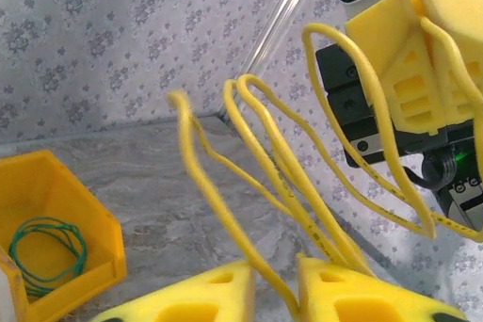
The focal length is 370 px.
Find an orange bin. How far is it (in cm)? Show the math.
Position in the image: (7, 191)
Opposite edges: (9, 158), (81, 303)
Size in pixels = √((81 − 9)² + (303 − 158)²) = 162 px
Physical size ≈ 18.1 cm
Depth = focal length × physical size / size in pixels = 370 × 18.1 / 162 = 41.3 cm
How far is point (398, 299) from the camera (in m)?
0.069
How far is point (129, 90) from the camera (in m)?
0.686
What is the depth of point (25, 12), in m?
0.455
